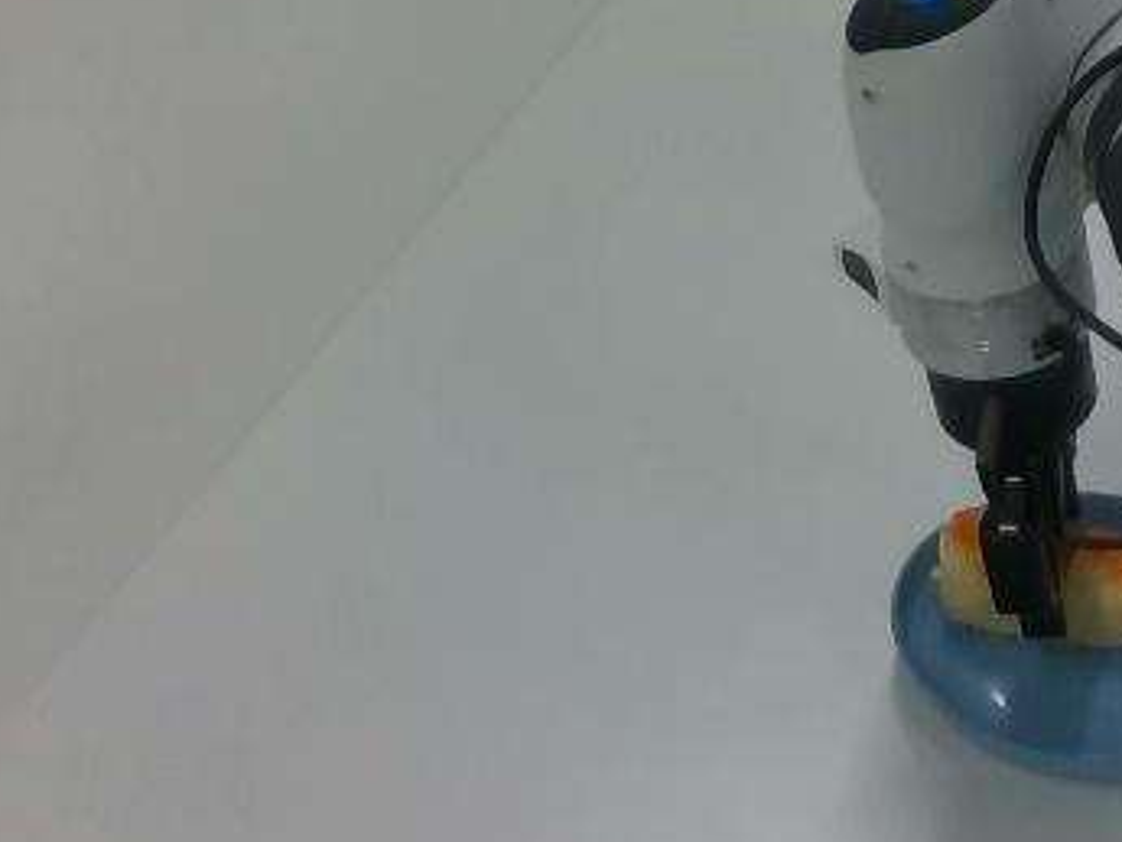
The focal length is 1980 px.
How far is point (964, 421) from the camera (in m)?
0.887
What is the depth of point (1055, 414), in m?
0.877
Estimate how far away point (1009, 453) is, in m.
0.888
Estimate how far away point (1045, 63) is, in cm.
77.4
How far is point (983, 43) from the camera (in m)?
0.750
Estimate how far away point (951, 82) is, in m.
0.756
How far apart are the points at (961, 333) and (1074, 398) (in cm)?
7.6
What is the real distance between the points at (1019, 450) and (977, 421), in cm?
2.4
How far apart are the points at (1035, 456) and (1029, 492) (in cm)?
1.9
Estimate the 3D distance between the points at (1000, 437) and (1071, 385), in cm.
3.9
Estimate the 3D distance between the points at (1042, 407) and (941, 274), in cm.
9.2
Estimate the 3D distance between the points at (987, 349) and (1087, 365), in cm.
7.0
